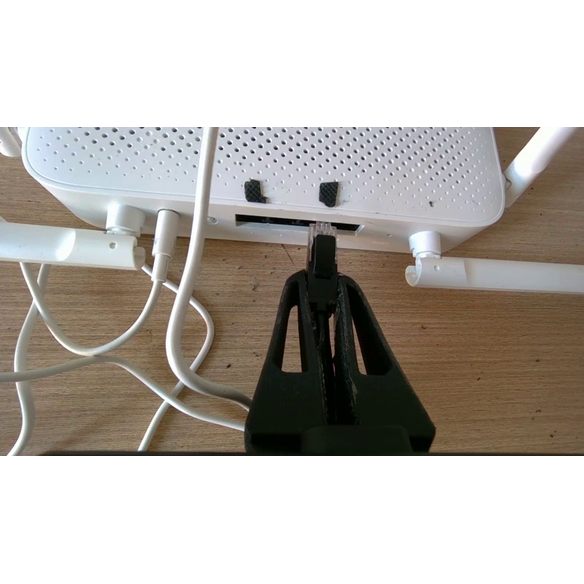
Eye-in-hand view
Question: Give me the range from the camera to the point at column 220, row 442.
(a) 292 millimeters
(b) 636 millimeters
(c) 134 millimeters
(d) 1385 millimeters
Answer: c

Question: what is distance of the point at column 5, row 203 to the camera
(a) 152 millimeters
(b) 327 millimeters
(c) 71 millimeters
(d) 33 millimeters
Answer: a

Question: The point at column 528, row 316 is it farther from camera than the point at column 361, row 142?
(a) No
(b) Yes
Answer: b

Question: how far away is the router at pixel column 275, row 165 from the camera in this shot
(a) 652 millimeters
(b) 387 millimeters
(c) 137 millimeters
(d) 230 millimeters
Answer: c

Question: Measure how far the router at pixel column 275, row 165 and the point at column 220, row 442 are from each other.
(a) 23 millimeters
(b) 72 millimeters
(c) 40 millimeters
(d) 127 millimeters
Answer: d

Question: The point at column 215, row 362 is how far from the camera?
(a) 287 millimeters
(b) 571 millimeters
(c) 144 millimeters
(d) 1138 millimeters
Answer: c

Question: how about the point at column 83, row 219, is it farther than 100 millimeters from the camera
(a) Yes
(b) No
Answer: a

